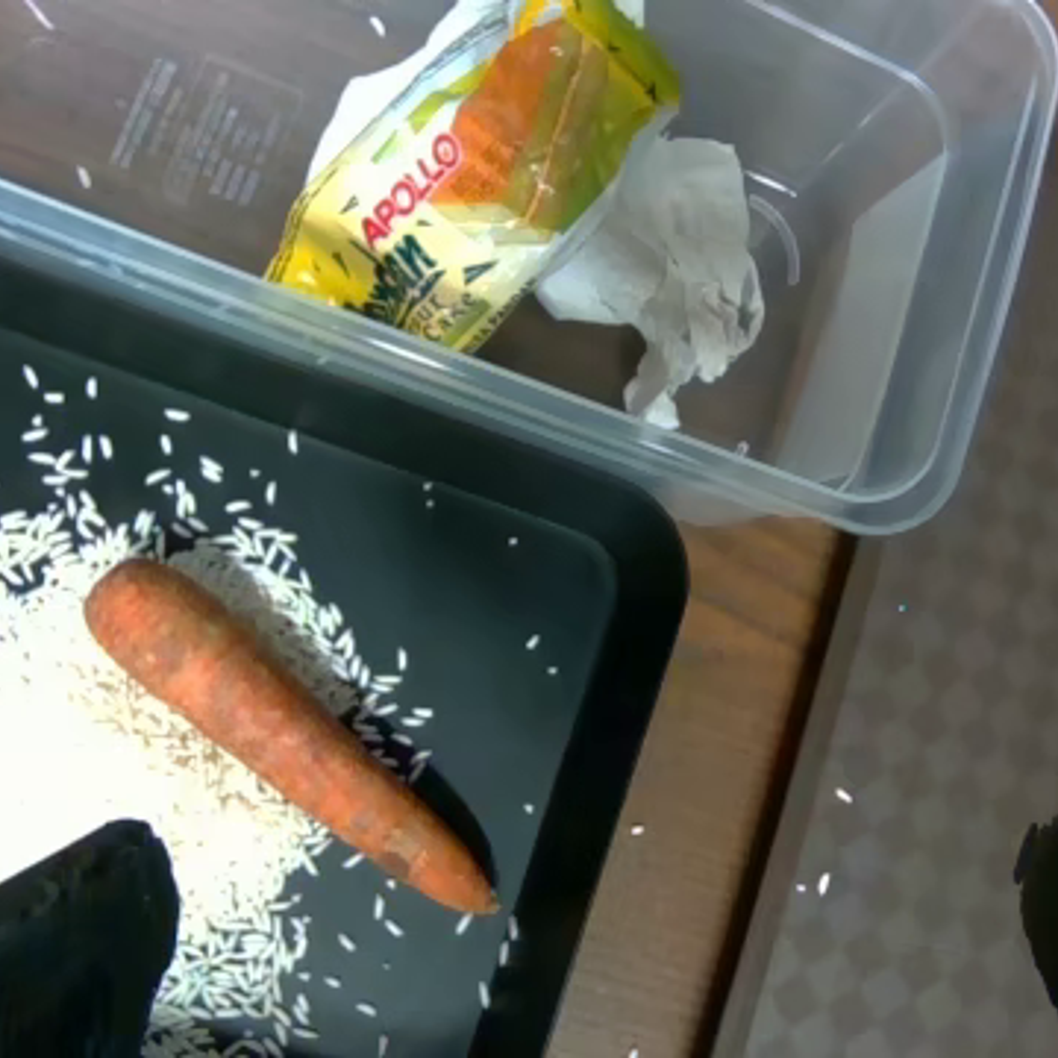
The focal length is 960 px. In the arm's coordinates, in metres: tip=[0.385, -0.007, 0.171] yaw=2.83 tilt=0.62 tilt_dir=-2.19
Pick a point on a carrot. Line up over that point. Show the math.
Carrot: at (168, 633)
Going straight down, the gripper lands at: (456, 733)
Offset right in the image ≈ -0.070 m
Offset up in the image ≈ 0.026 m
Image right, in the arm's axes = (cos(yaw), sin(yaw)) = (cos(2.83), sin(2.83)) = (-0.952, 0.307)
Image up, in the arm's axes = (-sin(yaw), cos(yaw)) = (-0.307, -0.952)
Move = offset right · image right + offset up · image up = -0.070 · (-0.952, 0.307) + 0.026 · (-0.307, -0.952) = (0.059, -0.046) m
New position = tip + move = (0.385, -0.007) + (0.059, -0.046) = (0.444, -0.053) m
Length of the move = √(0.059² + (-0.046)²) = 0.075 m
Already lined up (within 0.02 m)? 0.075 ≥ 0.02, so no
